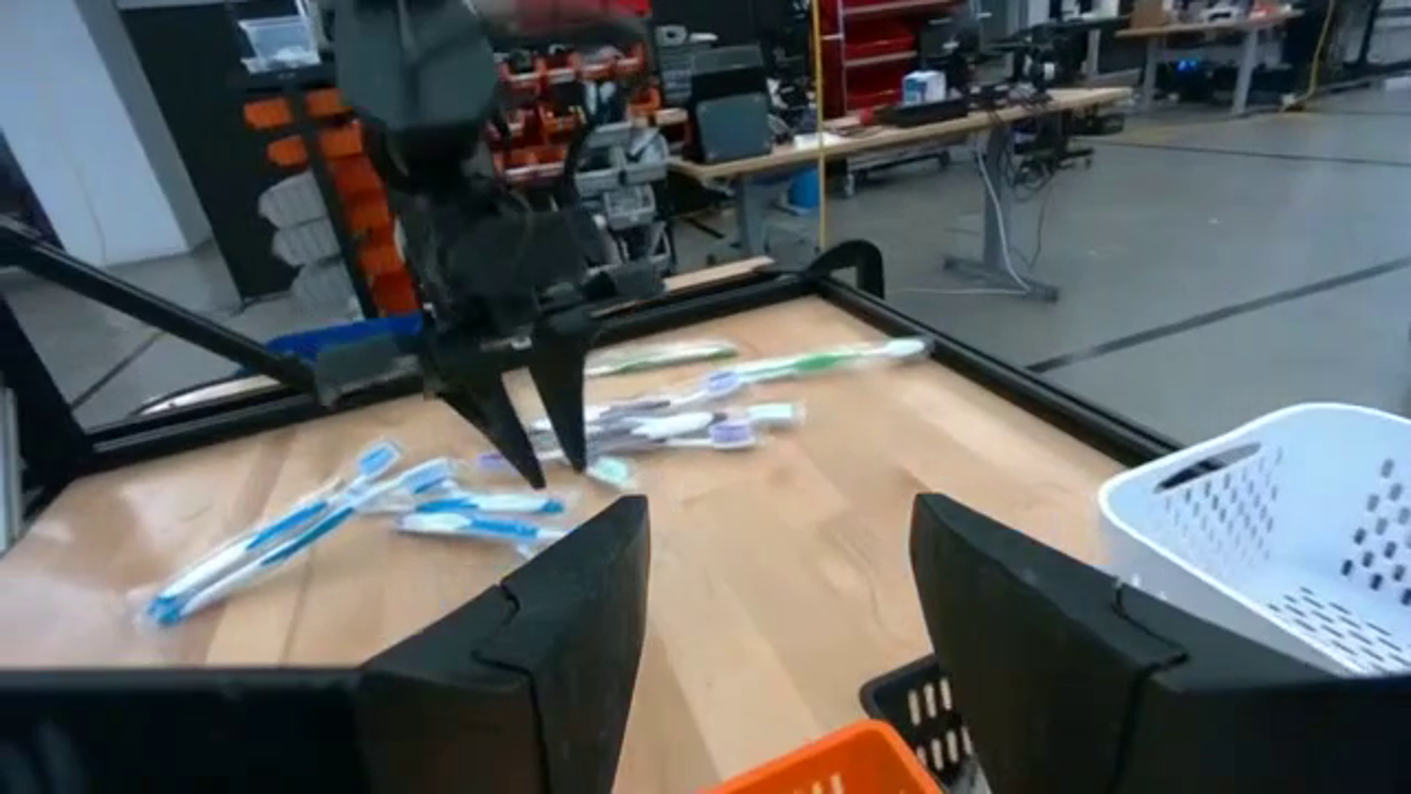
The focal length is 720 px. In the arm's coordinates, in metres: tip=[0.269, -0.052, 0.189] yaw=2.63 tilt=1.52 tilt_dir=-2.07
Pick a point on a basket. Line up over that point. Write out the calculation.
Basket: pixel (1257, 526)
Spot straight below the gripper: below the image
Error right in the image ≈ 0.217 m
Error up in the image ≈ 0.179 m
Image right, in the arm's axes = (cos(yaw), sin(yaw)) = (cos(2.63), sin(2.63)) = (-0.872, 0.490)
Image up, in the arm's axes = (-sin(yaw), cos(yaw)) = (-0.490, -0.872)
Move = error right * image right + error up * image up = 0.217 * (-0.872, 0.490) + 0.179 * (-0.490, -0.872) = (-0.277, -0.050) m
Target = tip + move = (0.269, -0.052) + (-0.277, -0.050) = (-0.008, -0.102) m
Distance to move = sqrt((-0.277)^2 + (-0.050)^2) = 0.281 m
Lined up already (within 0.02 m)? 0.281 >= 0.02, so no
